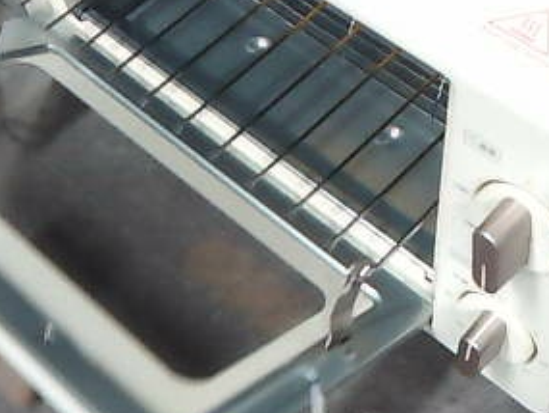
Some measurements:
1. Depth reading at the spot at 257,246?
The camera is 18.2 inches from the spot at 257,246.
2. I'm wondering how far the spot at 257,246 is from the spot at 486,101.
About 9.0 inches apart.
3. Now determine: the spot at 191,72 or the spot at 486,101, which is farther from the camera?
The spot at 191,72 is farther.
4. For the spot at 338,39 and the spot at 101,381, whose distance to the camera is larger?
The spot at 338,39 is deeper.
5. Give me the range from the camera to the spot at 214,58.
Estimated at 19.7 inches.
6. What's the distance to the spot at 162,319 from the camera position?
About 17.4 inches.
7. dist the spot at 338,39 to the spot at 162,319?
Straight line: 7.2 inches.
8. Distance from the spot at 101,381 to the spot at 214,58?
It comes to 9.6 inches.
